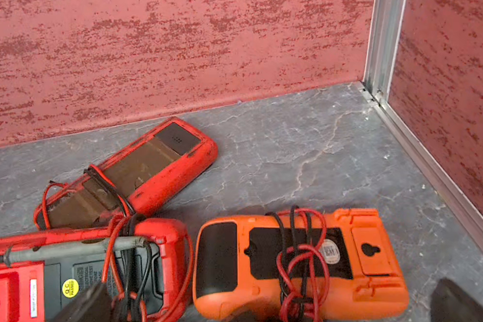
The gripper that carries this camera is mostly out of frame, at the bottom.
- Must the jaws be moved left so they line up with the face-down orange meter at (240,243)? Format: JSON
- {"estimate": true}
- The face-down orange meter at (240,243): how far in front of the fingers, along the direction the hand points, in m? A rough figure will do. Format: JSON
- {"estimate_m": 0.13}
